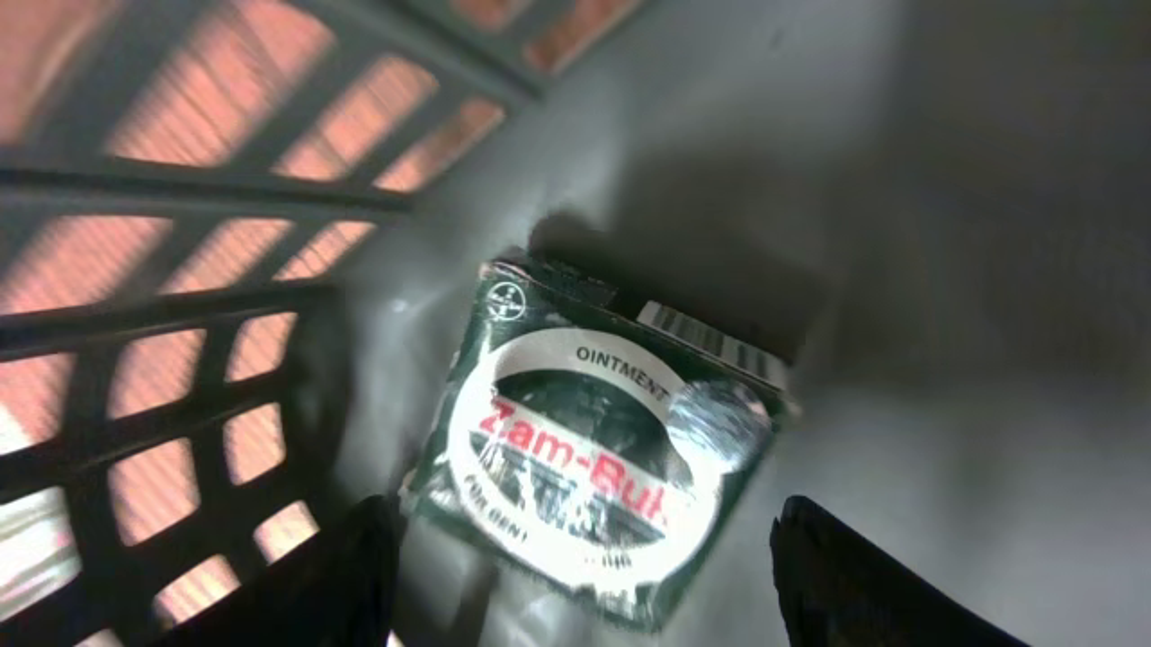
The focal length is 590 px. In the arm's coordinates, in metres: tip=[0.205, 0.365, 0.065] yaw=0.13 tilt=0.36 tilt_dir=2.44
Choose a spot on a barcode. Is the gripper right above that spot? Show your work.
Barcode: at (738, 353)
Spot straight below the gripper: (602, 474)
Offset right in the picture ≈ 0.024 m
Offset up in the picture ≈ 0.023 m
Picture right, in the arm's axes = (cos(yaw), sin(yaw)) = (cos(0.13), sin(0.13)) = (0.992, 0.130)
Picture up, in the arm's axes = (-sin(yaw), cos(yaw)) = (-0.130, 0.992)
Move = offset right × picture right + offset up × picture up = 0.024 × (0.992, 0.130) + 0.023 × (-0.130, 0.992) = (0.021, 0.026) m
Target = tip + move = (0.205, 0.365) + (0.021, 0.026) = (0.226, 0.391) m
Length of the move = √(0.021² + 0.026²) = 0.033 m
Lined up (within 0.02 m)? 0.033 ≥ 0.02, so no
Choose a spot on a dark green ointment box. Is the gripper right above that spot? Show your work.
Dark green ointment box: at (614, 410)
Spot straight below the gripper: (602, 474)
Offset right in the picture ≈ 0.002 m
Offset up in the picture ≈ 0.013 m
Picture right, in the arm's axes = (cos(yaw), sin(yaw)) = (cos(0.13), sin(0.13)) = (0.992, 0.130)
Picture up, in the arm's axes = (-sin(yaw), cos(yaw)) = (-0.130, 0.992)
Move = offset right × picture right + offset up × picture up = 0.002 × (0.992, 0.130) + 0.013 × (-0.130, 0.992) = (0.000, 0.013) m
Target = tip + move = (0.205, 0.365) + (0.000, 0.013) = (0.205, 0.378) m
Length of the move = √(0.000² + 0.013²) = 0.013 m
Lined up (within 0.02 m)? 0.013 < 0.02, so yes
